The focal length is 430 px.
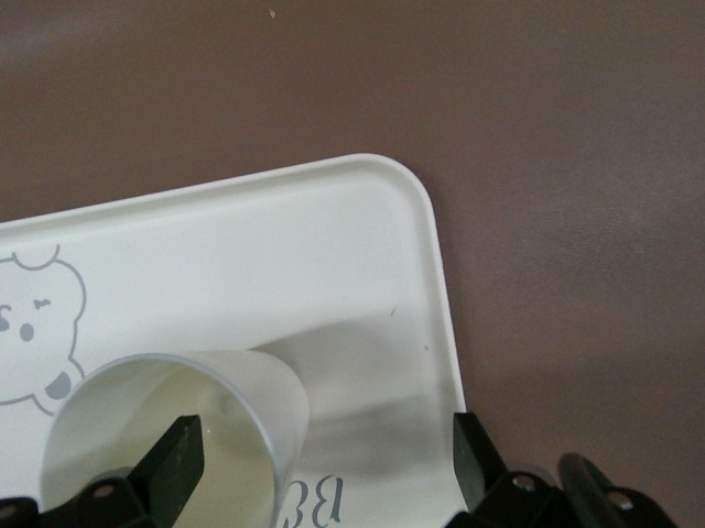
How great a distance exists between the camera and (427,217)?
196 mm

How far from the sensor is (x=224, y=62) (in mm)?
224

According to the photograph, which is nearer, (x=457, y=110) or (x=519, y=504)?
(x=519, y=504)

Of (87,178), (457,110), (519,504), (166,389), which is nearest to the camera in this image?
(519,504)

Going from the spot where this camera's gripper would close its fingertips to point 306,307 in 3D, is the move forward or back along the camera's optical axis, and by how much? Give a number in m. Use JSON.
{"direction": "forward", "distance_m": 0.043}

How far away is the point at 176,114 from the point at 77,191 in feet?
0.226

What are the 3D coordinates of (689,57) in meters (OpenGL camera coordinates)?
(0.155, 0.097, -0.196)

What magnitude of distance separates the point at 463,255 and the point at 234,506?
0.152 meters

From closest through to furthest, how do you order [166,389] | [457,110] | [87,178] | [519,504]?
[519,504] < [166,389] < [457,110] < [87,178]

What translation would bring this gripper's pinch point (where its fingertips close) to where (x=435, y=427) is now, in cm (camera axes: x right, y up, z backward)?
(4.8, -1.5, -3.2)

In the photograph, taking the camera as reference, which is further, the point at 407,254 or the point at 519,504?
the point at 407,254

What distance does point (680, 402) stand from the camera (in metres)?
0.187

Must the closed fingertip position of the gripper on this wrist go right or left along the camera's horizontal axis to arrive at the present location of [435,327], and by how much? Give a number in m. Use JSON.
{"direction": "right", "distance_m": 0.048}

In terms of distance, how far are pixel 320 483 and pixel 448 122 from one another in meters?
0.185

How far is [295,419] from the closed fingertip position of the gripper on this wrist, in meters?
0.016

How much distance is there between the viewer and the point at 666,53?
0.647 feet

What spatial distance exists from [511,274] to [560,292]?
0.076ft

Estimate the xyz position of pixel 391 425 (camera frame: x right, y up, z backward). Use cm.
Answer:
(1.7, -7.5, -19.9)

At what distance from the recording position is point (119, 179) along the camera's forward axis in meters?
0.227

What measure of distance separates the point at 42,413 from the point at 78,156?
13.8 cm

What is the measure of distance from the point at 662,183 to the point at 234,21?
0.228 m

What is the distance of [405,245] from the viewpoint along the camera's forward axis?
0.202m

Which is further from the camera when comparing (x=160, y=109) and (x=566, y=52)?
(x=160, y=109)

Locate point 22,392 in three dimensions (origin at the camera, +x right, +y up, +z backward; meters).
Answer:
(-0.177, -0.067, -0.224)

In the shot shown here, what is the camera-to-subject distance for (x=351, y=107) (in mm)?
214

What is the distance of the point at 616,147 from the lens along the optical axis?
0.197 meters

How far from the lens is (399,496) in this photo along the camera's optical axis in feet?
0.644
